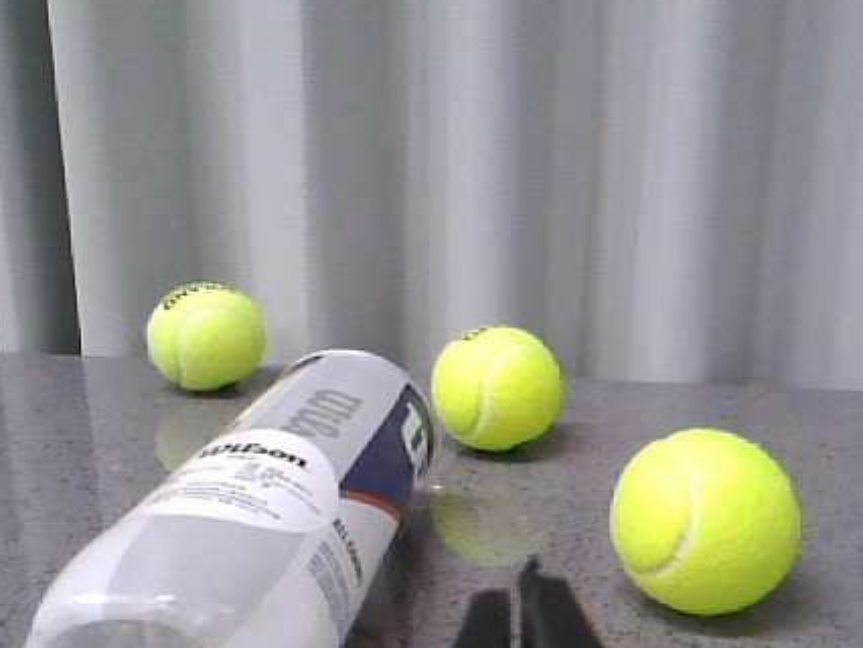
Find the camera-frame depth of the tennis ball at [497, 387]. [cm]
49.0 cm
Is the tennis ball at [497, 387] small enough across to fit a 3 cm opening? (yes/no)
no
